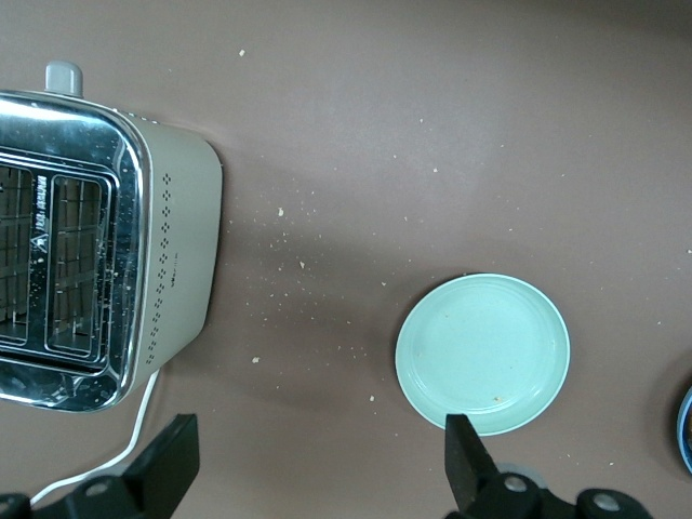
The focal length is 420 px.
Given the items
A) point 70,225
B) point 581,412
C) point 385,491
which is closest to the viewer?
point 70,225

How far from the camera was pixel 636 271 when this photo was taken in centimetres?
47.7

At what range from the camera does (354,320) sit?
0.503 meters

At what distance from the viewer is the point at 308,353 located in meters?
0.513

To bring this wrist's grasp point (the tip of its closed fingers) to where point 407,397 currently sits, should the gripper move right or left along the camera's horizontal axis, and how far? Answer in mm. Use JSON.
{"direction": "right", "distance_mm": 78}

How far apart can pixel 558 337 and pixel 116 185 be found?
0.469 m

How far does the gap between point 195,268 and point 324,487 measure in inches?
13.22

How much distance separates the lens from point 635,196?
0.462m

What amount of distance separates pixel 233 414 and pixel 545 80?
1.760 feet

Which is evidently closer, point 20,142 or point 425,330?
point 20,142

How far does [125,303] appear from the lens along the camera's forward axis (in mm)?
319

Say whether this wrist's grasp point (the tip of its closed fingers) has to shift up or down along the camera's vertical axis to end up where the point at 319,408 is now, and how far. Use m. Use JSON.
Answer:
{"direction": "down", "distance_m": 0.119}

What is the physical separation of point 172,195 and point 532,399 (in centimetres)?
45.3

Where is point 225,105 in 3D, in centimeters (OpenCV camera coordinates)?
(-13.8, -17.7, 46.5)

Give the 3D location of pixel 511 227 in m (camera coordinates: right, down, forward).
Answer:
(0.185, -0.042, 0.475)

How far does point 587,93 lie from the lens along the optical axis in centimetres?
44.5

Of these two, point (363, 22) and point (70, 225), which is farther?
point (363, 22)

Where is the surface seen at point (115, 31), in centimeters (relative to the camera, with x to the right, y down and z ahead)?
(-25.8, -25.6, 45.7)

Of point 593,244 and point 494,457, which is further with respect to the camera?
point 494,457

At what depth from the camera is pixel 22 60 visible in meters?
0.467

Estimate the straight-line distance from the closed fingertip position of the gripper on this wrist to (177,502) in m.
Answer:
0.057

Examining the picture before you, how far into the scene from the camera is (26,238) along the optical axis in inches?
13.80

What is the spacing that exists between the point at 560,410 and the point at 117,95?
0.641 metres

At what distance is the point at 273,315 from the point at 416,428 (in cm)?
22.9

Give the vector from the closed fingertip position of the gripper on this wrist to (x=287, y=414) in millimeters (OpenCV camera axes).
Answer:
(-69, 128, 365)

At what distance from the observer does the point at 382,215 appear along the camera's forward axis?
1.572 feet

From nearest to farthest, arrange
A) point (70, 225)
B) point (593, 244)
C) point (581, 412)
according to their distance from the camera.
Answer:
point (70, 225), point (593, 244), point (581, 412)
